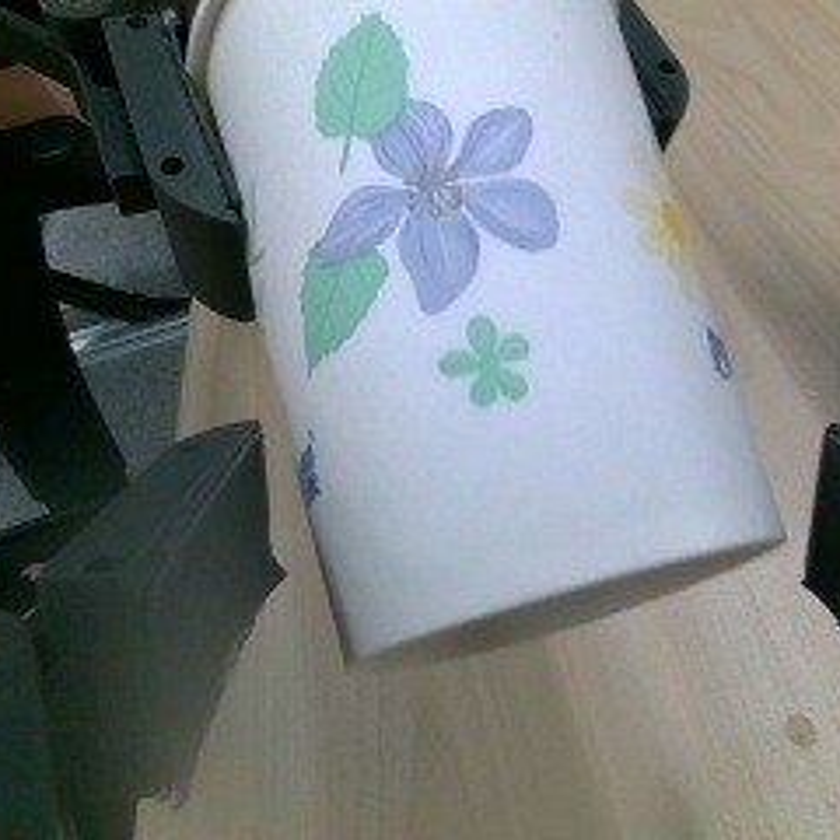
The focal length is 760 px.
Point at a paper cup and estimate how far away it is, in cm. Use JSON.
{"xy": [530, 477], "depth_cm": 7.3}
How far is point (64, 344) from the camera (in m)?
0.428
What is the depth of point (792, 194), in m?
0.263
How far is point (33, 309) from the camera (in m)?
0.394
